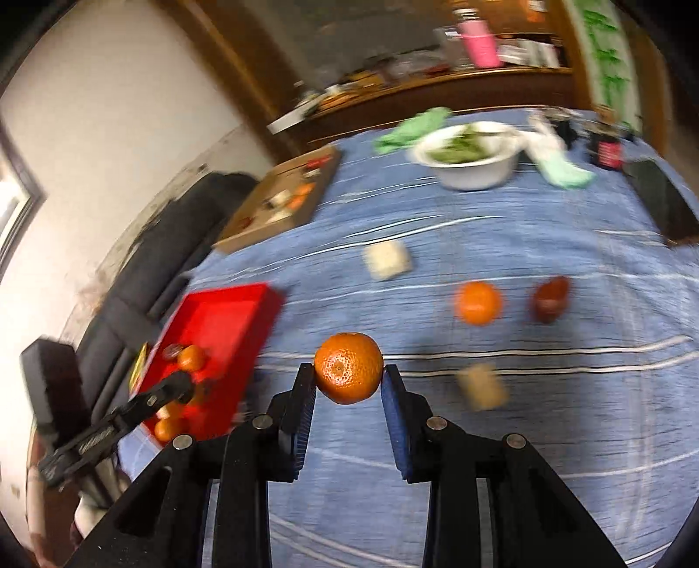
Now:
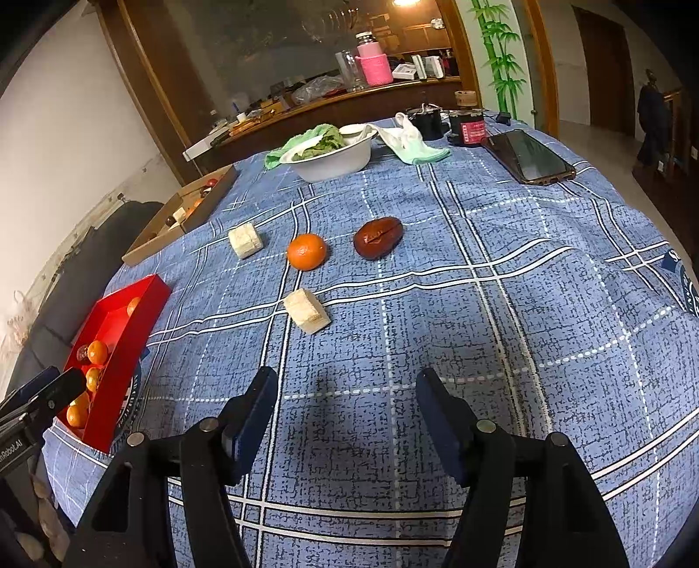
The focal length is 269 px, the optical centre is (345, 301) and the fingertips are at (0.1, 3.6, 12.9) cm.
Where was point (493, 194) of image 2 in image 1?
[649, 264]
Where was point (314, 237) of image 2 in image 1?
[487, 287]
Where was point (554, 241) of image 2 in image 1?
[693, 341]
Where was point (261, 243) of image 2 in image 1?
[409, 268]
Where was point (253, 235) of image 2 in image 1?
[402, 257]
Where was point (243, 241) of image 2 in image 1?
[389, 262]
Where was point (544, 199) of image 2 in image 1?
[687, 278]
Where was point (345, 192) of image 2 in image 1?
[496, 217]
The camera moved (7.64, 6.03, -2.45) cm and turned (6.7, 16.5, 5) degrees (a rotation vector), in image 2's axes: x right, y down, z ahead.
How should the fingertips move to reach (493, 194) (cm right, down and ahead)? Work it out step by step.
Match in image 1: (649, 264)
Lens distortion: too large to triangulate
Depth by eye ≈ 19.7 cm
Right of the camera ≈ 13.0 cm
Down from the camera ≈ -9.4 cm
From the fingertips = (right, down, depth) - fingertips = (13.0, -9.4, 19.7) - (0.1, 3.6, 12.9) = (12.9, -13.0, 6.8) cm
Would the fingertips close on that exact spot? no
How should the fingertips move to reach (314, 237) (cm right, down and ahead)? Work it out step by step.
Match in image 1: (487, 287)
Lens distortion: too large to triangulate
Depth by eye ≈ 22.8 cm
Right of the camera ≈ -2.7 cm
Down from the camera ≈ -5.6 cm
From the fingertips = (right, down, depth) - fingertips = (-2.7, -5.6, 22.8) - (0.1, 3.6, 12.9) = (-2.8, -9.2, 9.9) cm
Would the fingertips close on that exact spot? no
